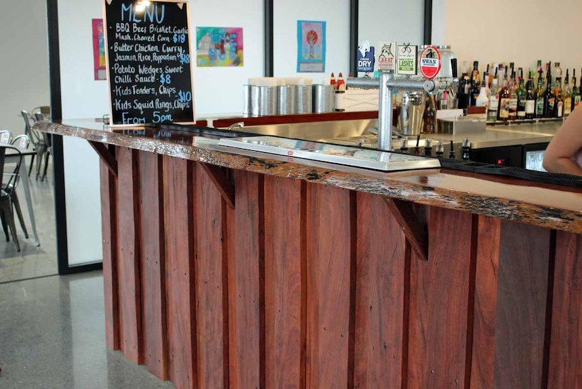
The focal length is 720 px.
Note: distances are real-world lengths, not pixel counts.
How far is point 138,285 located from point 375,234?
5.48 ft

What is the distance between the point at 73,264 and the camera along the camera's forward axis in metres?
5.32

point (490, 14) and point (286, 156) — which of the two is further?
point (490, 14)

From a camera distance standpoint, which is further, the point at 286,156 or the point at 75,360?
the point at 75,360

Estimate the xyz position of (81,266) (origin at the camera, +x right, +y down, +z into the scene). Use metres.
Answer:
(-1.54, 0.53, 5.33)

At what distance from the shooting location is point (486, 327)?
1.97 meters

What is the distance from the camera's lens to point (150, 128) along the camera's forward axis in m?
3.34

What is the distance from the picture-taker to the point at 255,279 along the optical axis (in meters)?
2.76

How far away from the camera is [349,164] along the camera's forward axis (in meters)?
2.10

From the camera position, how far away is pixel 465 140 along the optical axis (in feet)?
14.0

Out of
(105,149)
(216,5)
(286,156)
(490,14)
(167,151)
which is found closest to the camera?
(286,156)

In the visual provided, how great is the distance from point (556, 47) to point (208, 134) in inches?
195

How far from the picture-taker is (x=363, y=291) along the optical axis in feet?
7.68

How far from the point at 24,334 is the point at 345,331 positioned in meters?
2.44

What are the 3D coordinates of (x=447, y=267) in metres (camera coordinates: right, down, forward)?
(0.45, 0.21, 2.06)

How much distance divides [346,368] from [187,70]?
5.59ft

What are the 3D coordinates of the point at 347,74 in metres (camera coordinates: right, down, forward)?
(0.49, -1.04, 6.28)

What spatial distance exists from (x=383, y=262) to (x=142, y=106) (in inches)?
64.0

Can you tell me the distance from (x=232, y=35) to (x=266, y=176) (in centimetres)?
317

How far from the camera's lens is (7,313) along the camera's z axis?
448 cm

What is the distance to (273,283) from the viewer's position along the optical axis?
2691 mm

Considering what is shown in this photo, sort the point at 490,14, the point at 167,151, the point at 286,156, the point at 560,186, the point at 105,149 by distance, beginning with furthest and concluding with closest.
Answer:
1. the point at 490,14
2. the point at 105,149
3. the point at 167,151
4. the point at 286,156
5. the point at 560,186
